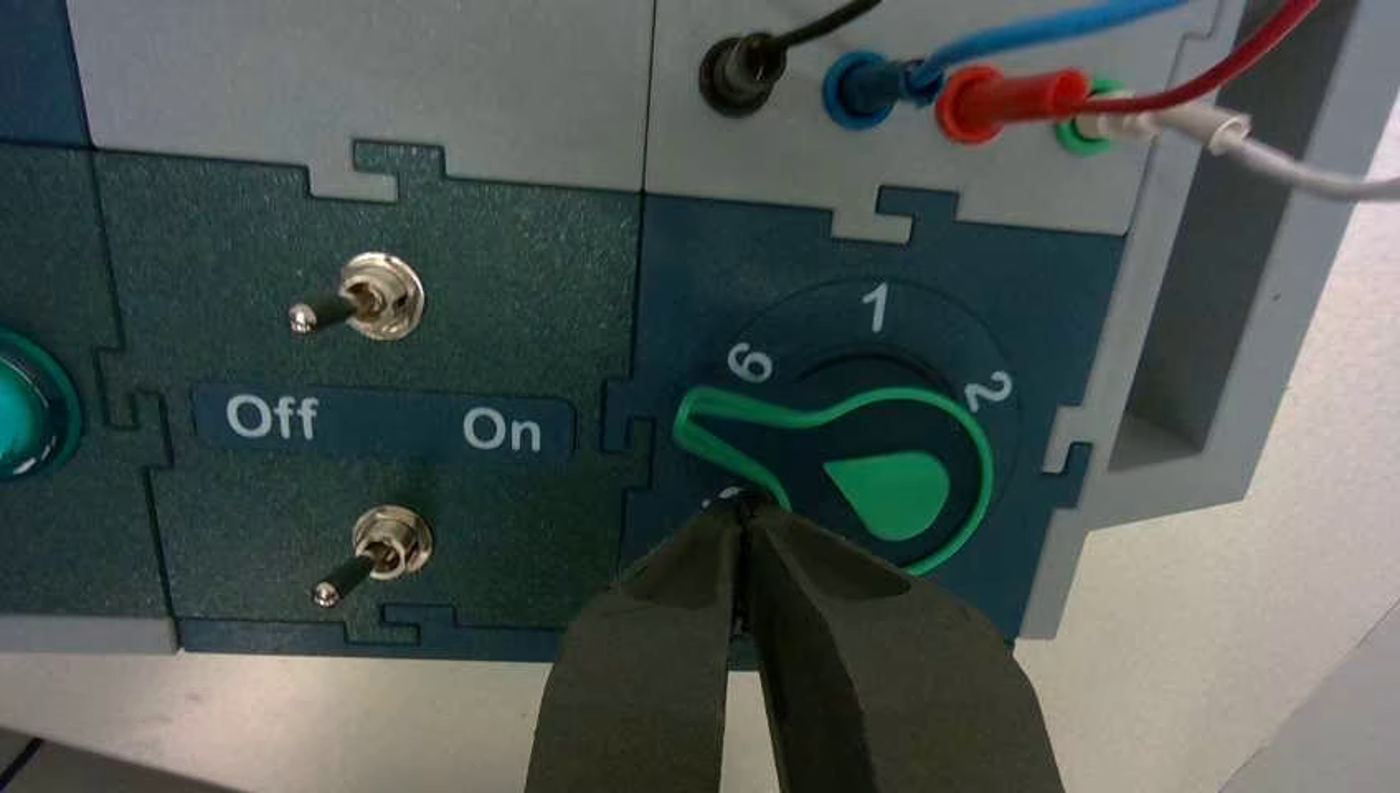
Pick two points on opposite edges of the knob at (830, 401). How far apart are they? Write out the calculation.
True size ≈ 7.2 cm
Edges: (709, 364), (1015, 459)
Apparent size = √((1015 − 709)² + (459 − 364)²) = 320 px
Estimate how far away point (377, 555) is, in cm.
14.4
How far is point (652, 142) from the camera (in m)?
0.13
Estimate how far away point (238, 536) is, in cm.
14.9
